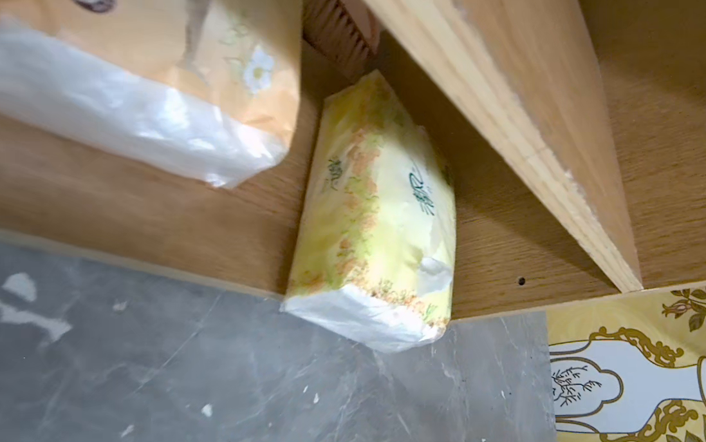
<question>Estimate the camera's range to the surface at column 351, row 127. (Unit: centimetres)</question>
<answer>approximately 23.5 cm</answer>
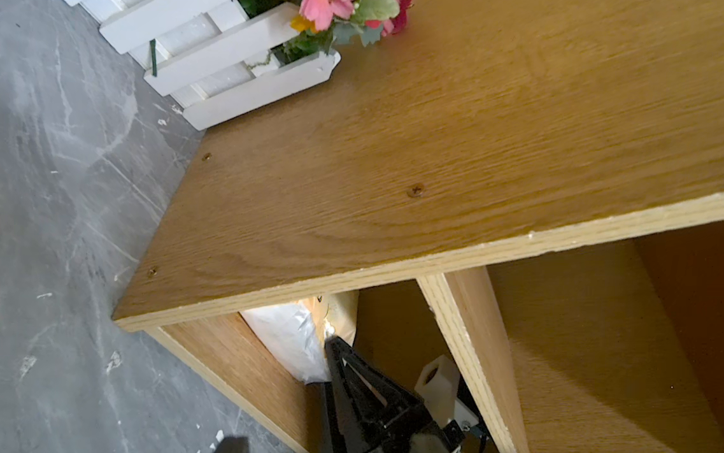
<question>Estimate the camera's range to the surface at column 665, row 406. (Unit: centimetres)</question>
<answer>approximately 37.9 cm</answer>
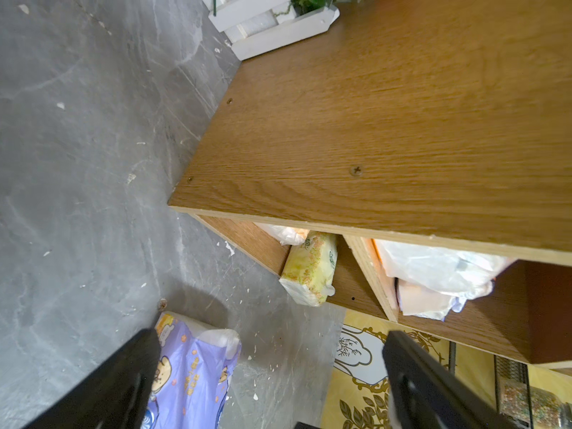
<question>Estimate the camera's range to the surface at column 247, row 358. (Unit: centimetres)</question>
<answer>approximately 34.7 cm</answer>
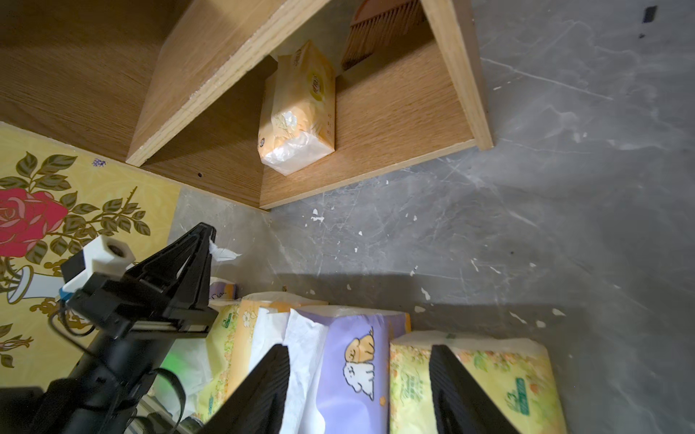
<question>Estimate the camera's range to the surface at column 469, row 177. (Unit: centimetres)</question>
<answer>approximately 21.6 cm</answer>
